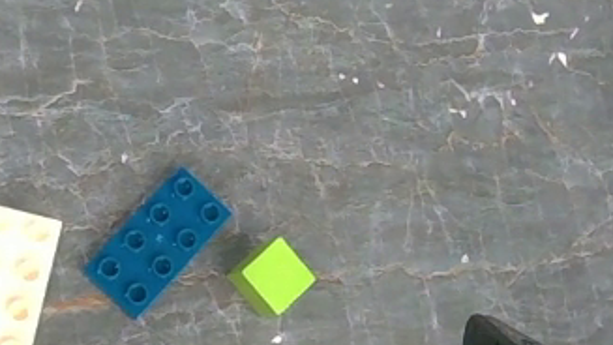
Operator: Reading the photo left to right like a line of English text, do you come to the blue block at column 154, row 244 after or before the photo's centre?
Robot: before
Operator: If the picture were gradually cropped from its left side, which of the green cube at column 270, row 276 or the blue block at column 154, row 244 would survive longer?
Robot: the green cube
